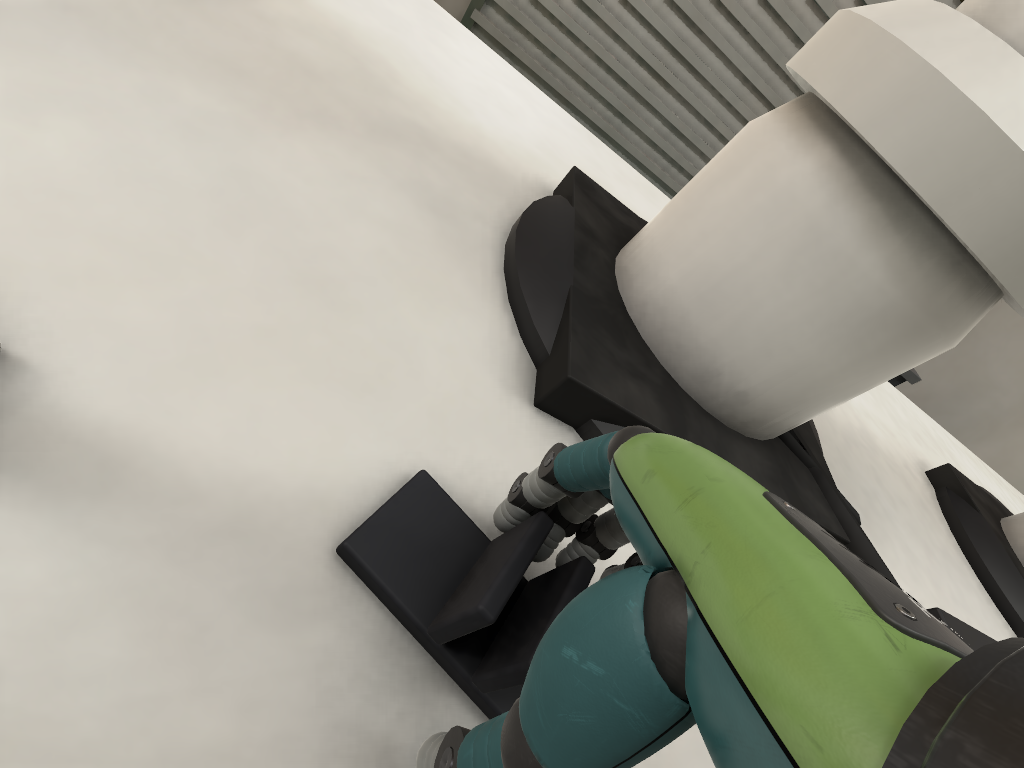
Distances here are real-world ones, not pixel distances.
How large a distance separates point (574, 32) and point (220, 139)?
3.369 metres

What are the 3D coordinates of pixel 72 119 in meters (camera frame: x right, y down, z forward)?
(-0.199, -0.120, 0.218)

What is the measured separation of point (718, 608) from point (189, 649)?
5.95 inches

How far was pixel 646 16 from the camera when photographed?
111.41 inches

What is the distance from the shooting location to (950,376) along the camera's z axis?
2.673 m

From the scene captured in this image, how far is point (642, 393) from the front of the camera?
0.310m

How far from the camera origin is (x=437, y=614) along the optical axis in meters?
0.179

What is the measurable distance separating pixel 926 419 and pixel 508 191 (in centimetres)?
108.5

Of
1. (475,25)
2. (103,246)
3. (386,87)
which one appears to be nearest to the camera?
(103,246)

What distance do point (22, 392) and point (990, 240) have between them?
402 mm

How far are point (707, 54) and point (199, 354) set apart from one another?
12.108 ft

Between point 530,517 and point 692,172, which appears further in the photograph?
point 692,172

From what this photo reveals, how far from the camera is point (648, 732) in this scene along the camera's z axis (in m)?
0.086

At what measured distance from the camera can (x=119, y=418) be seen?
165 mm

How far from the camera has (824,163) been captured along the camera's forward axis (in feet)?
0.896

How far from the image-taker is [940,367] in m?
2.737

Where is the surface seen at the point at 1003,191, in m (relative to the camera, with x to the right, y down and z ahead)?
(0.227, -0.089, 0.222)

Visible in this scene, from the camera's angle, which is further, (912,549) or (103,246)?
(912,549)

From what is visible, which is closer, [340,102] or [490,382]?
[490,382]

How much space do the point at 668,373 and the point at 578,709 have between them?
0.934ft

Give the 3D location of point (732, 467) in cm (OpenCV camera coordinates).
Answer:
(5.4, 2.1, 11.9)

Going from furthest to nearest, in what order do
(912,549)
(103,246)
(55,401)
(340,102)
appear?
(912,549) > (340,102) > (103,246) > (55,401)

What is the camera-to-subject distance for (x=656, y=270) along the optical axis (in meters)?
0.349
